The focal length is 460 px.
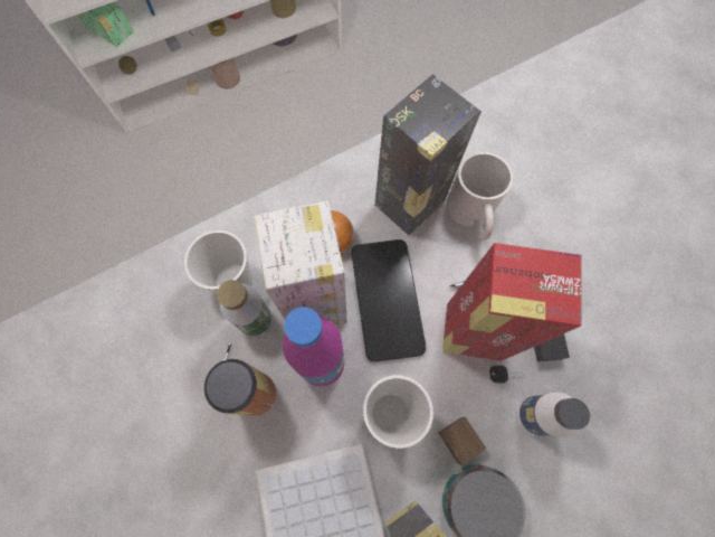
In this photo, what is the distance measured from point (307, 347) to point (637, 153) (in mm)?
591

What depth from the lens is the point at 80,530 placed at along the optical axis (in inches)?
20.61

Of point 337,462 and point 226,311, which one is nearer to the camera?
point 226,311

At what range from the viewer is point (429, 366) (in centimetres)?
59.0

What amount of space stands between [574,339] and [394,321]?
23.0 centimetres

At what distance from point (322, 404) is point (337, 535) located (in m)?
0.143

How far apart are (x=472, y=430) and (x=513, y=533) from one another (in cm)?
10.8

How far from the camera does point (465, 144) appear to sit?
52.2cm

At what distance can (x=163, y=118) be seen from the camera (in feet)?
4.691

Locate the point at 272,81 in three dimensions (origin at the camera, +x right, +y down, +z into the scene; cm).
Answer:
(-28.0, -61.0, 148.9)

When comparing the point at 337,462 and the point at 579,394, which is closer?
the point at 337,462

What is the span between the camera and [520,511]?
507 mm

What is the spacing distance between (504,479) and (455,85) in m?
1.275

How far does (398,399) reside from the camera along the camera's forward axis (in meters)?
0.572

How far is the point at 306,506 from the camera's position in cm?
52.1

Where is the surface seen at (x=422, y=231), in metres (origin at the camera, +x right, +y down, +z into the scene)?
(0.091, -0.053, 0.650)

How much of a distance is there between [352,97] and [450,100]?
1.064 m

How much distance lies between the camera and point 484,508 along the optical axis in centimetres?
50.7

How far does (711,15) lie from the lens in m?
0.778

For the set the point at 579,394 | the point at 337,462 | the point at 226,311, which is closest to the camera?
the point at 226,311

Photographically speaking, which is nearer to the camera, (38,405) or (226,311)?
(226,311)

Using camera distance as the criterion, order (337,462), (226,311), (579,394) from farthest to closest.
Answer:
(579,394) > (337,462) > (226,311)

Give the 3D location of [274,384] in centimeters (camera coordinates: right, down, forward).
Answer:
(-10.4, 14.4, 57.1)
